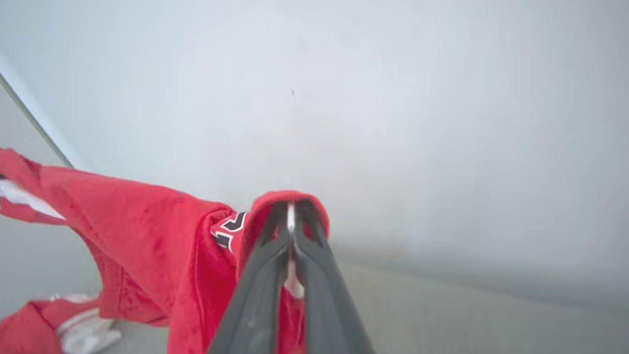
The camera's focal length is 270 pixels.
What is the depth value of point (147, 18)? Roughly 17.5 inches from the viewpoint.
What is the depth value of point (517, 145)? Roughly 12.5 inches from the viewpoint.
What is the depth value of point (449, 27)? Roughly 11.2 inches from the viewpoint.
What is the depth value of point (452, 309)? Roughly 14.0 inches from the viewpoint.
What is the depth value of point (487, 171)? Roughly 13.7 inches from the viewpoint.
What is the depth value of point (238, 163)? Roughly 21.8 inches from the viewpoint.
